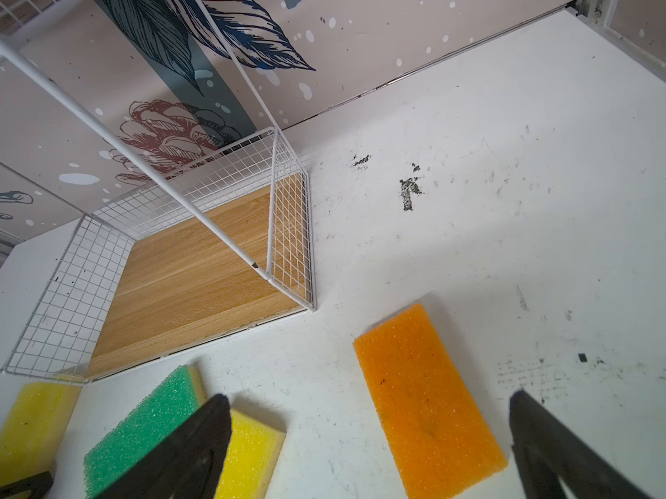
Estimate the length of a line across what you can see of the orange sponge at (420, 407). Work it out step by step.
Physical size ≈ 6.7 cm
Edges: (382, 429), (464, 384)
Size in the image = √((464 − 382)² + (429 − 384)²) = 94 px
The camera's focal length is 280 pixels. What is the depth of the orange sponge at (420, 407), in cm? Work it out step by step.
Distance = focal length × physical size / size in the image = 280 × 6.7 / 94 = 20.0 cm
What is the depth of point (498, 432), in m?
0.199
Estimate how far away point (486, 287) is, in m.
0.250
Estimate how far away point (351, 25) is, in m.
0.425
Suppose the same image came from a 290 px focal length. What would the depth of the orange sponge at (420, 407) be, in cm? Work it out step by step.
Distance = focal length × physical size / size in the image = 290 × 6.7 / 94 = 20.7 cm
